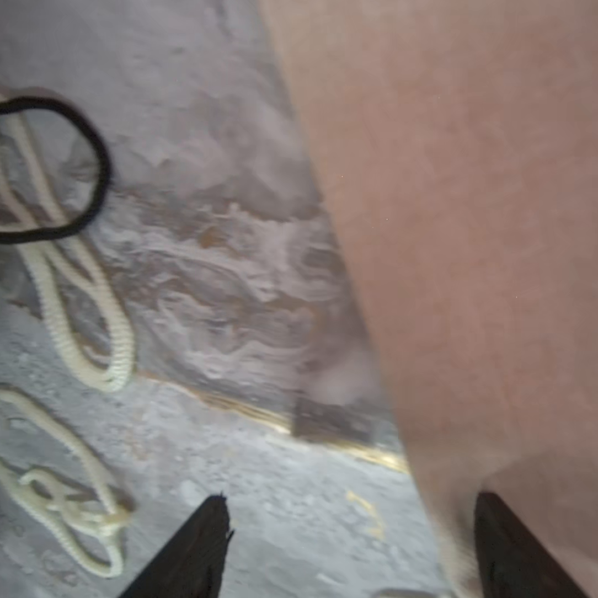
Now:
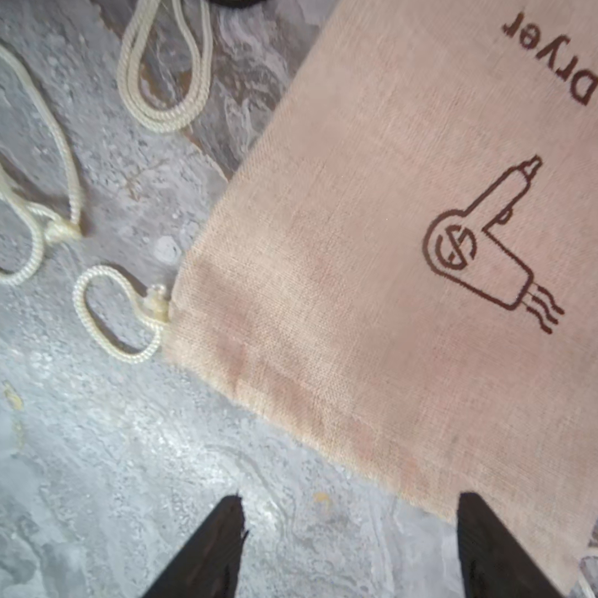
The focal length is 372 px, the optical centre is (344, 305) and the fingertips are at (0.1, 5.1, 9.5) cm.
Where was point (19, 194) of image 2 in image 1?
[76, 501]
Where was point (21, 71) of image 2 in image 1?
[22, 400]
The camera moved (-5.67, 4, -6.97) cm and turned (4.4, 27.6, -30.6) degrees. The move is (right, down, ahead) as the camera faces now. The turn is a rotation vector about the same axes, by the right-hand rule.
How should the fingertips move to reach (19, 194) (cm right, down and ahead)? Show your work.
Same point in image 1: (76, 501)
Lens distortion: small
With the camera's turn undone = (76, 501) rotated by (-4.4, -27.6, 30.6) degrees = (-624, 333)
Parallax in x = -624 - 19 = -643 px
Pixels from centre = -624 - 344 = -968 px
Depth = (focal length · move right - pixels from centre · move ahead) / parallax = (372 · (-5.67) - (-968) · (-6.97)) / (-643) = (-2109.24 - 6746.96) / (-643) = -8856.2 / (-643) = 13.8 cm
Right of the camera ≈ -12.1 cm
Down from the camera ≈ -3.8 cm
Offset = (right, down, depth) - fingertips = (-12.1, -3.8, 13.8) - (0.1, 5.1, 9.5) = (-12.2, -8.9, 4.3) cm
Between the fingers? no
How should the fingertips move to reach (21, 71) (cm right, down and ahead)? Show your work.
Same point in image 1: (22, 400)
Lens distortion: small
With the camera's turn undone = (22, 400) rotated by (-4.4, -27.6, 30.6) degrees = (-627, 91)
Parallax in x = -627 - 21 = -648 px
Pixels from centre = -627 - 344 = -971 px
Depth = (focal length · move right - pixels from centre · move ahead) / parallax = (372 · (-5.67) - (-971) · (-6.97)) / (-648) = (-2109.24 - 6767.87) / (-648) = -8877.11 / (-648) = 13.7 cm
Right of the camera ≈ -12.0 cm
Down from the camera ≈ -8.0 cm
Offset = (right, down, depth) - fingertips = (-12.0, -8.0, 13.7) - (0.1, 5.1, 9.5) = (-12.1, -13.1, 4.2) cm
Between the fingers? no
